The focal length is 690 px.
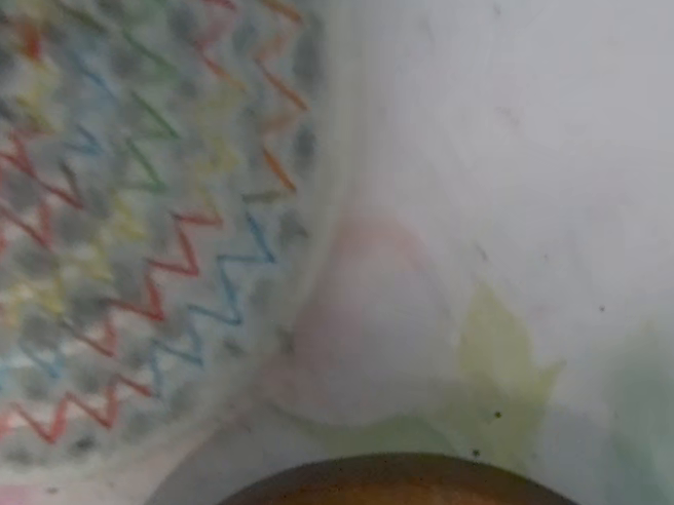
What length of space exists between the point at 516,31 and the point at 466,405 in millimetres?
50

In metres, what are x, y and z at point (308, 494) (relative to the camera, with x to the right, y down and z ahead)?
(-0.004, 0.032, 0.100)

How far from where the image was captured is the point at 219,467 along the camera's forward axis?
4.48 inches

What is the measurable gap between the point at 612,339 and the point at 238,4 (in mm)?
64

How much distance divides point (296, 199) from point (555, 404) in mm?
45

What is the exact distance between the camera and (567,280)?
0.317ft

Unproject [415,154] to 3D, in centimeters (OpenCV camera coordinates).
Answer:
(1.2, -1.2, 10.2)

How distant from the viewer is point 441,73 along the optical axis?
10.0 centimetres

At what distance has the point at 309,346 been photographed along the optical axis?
0.108 meters

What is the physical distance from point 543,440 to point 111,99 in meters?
0.073

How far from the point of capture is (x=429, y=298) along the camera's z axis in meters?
0.103

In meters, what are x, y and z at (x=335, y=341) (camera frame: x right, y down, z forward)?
(0.000, 0.013, 0.107)

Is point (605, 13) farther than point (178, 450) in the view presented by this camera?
No

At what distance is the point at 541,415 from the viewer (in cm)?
9.9

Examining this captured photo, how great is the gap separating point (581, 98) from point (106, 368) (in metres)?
0.076

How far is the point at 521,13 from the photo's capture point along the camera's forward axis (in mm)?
96

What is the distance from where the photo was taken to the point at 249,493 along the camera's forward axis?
108 millimetres

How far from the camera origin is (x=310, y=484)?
0.101 meters

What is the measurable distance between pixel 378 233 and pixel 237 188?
19 millimetres
